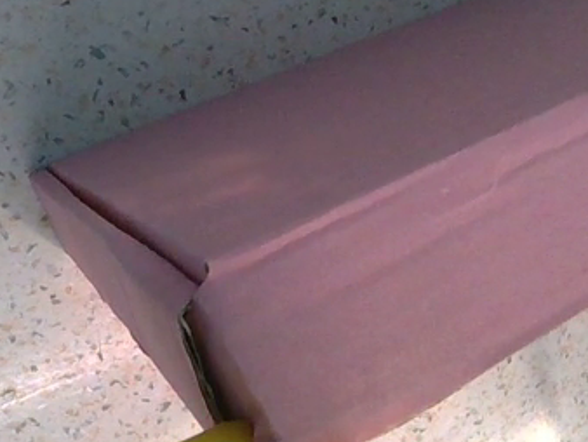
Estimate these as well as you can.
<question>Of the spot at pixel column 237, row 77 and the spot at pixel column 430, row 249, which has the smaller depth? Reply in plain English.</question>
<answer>Of the spot at pixel column 237, row 77 and the spot at pixel column 430, row 249, the one in front from the camera's view is the spot at pixel column 430, row 249.</answer>
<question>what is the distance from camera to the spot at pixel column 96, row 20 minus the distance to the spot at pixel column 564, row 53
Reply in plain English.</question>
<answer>Relative to the spot at pixel column 564, row 53, the spot at pixel column 96, row 20 is further back by 4.9 cm.</answer>
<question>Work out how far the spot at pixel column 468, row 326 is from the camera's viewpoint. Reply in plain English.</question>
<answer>From where the picture was taken, the spot at pixel column 468, row 326 is about 10.0 cm away.</answer>
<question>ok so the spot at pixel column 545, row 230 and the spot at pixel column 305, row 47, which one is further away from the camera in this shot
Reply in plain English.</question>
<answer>In terms of distance to the camera, between the spot at pixel column 545, row 230 and the spot at pixel column 305, row 47 the larger belongs to the spot at pixel column 305, row 47.</answer>
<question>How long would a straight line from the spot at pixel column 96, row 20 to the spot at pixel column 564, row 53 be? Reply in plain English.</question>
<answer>The 3D distance between the spot at pixel column 96, row 20 and the spot at pixel column 564, row 53 comes to 12.5 cm.</answer>
